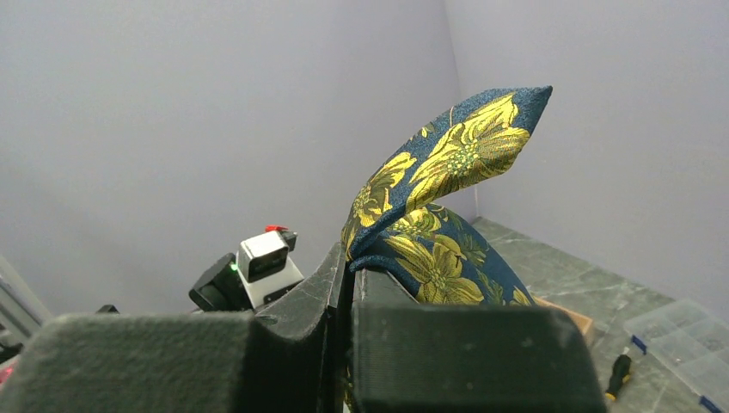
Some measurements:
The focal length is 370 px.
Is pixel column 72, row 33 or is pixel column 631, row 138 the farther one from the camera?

pixel column 631, row 138

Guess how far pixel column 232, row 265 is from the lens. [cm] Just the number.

40.8

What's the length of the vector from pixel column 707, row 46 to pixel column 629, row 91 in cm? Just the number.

11.7

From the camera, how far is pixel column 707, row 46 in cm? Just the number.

51.5

